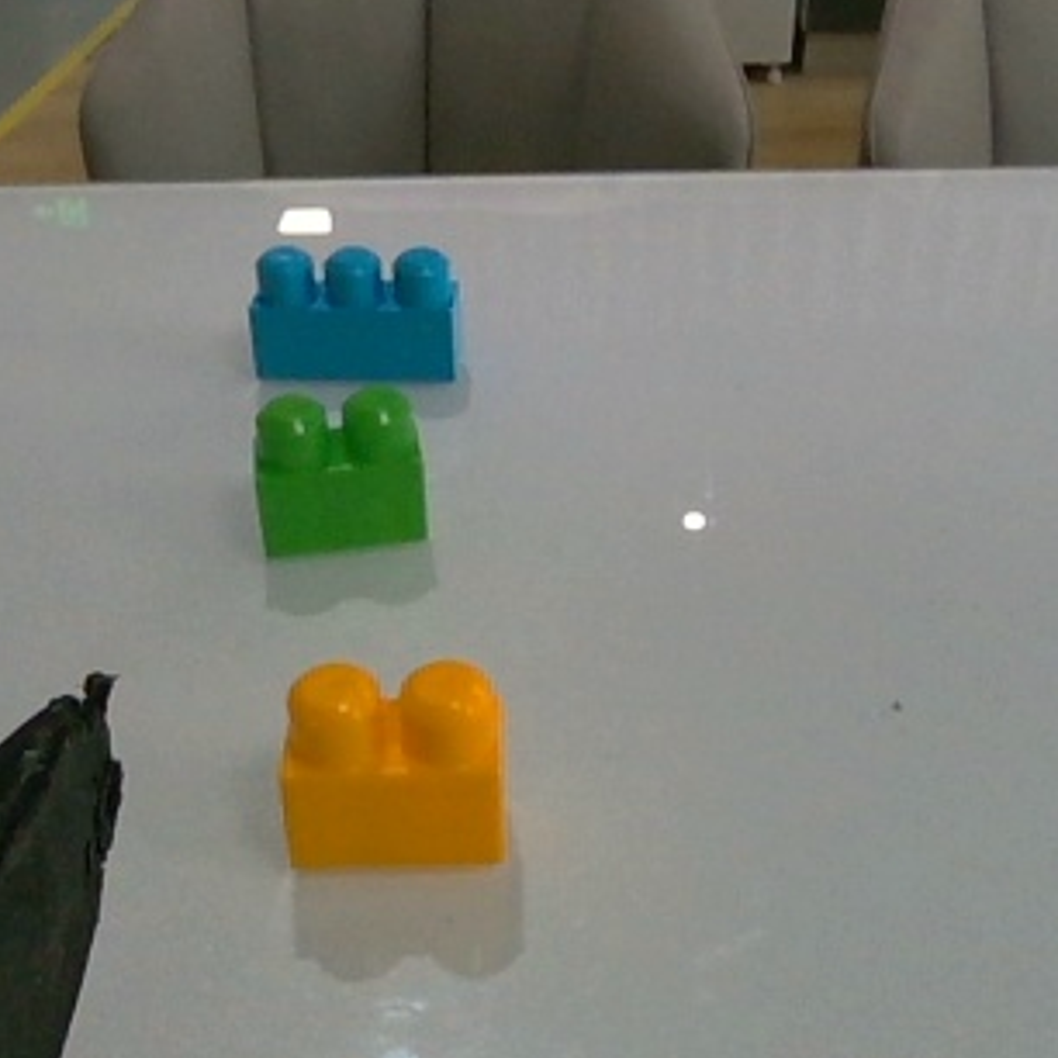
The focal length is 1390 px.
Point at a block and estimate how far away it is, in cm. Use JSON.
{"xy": [392, 779], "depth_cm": 38.3}
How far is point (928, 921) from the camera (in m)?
0.386
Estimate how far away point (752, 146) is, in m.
0.974
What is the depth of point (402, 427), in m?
0.523
